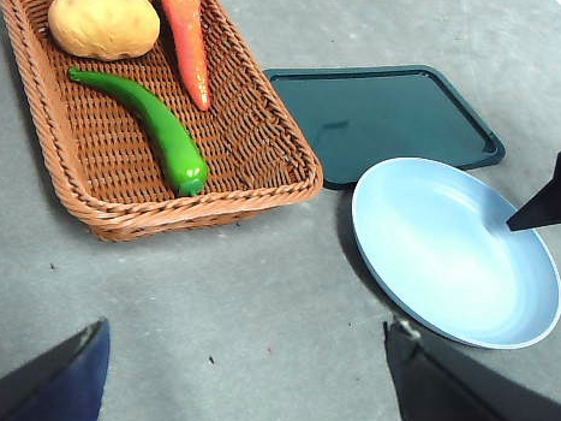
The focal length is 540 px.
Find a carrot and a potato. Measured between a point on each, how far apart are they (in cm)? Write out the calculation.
Carrot: at (185, 19), depth ≈ 48.9 cm
Potato: at (102, 19), depth ≈ 45.2 cm
Difference across the image ≈ 6.6 cm
Depth difference = 48.9 - 45.2 = 3.7 cm
Distance = √(difference across the image² + depth difference²) = √(6.6² + 3.7²) = 7.6 cm
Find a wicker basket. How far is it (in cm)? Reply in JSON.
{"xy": [264, 142], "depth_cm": 44.8}
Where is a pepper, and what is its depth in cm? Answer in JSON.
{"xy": [153, 122], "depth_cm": 42.7}
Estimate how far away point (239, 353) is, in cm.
37.0
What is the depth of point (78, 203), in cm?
32.7
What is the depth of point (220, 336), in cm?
37.4
